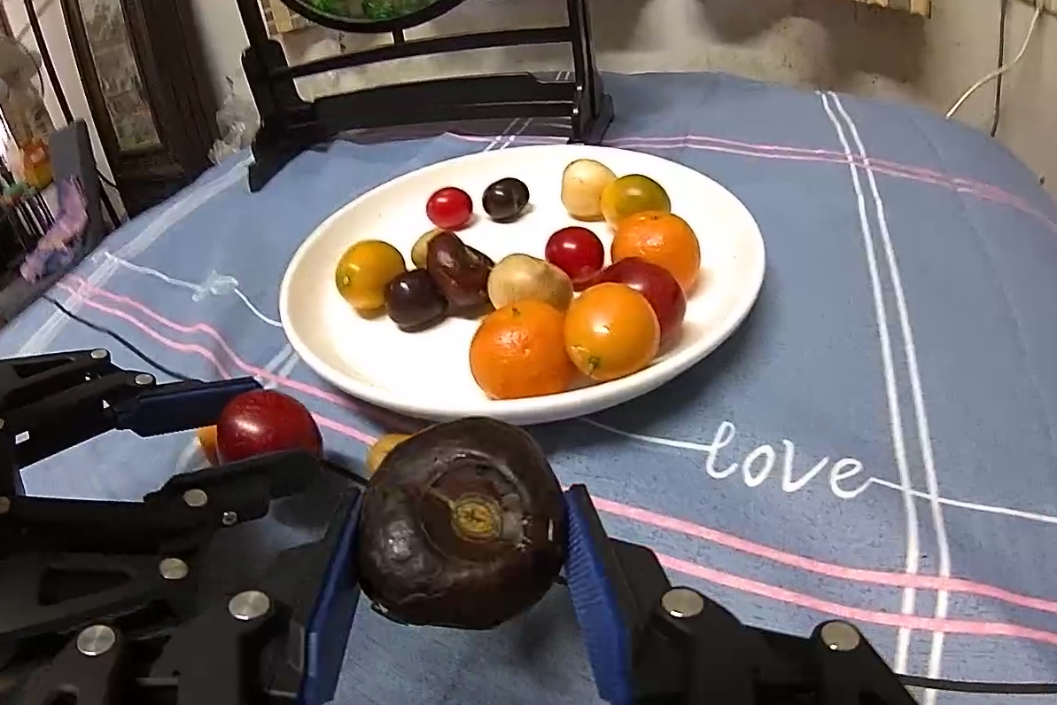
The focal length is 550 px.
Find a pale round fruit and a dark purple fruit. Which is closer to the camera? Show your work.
Pale round fruit: at (586, 177), depth ≈ 30.9 cm
Dark purple fruit: at (414, 301), depth ≈ 26.3 cm
Compare the depths: 26.3 < 30.9
Closer: dark purple fruit
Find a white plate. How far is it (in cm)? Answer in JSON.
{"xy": [419, 373], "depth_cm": 25.3}
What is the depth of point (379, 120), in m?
0.50
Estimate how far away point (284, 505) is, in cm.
21.6
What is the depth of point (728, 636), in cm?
6.7
